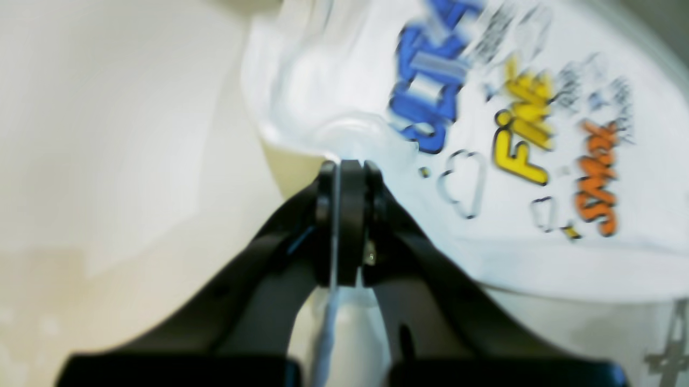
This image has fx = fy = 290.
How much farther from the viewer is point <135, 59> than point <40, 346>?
0.05 meters.
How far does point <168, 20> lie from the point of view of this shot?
0.23 meters.
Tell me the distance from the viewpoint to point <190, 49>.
0.23 meters.
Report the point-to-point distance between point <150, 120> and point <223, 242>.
0.10 meters.
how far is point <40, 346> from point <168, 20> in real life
0.24 meters.
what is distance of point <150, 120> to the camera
0.21 meters.
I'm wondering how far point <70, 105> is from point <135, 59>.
0.05 meters.
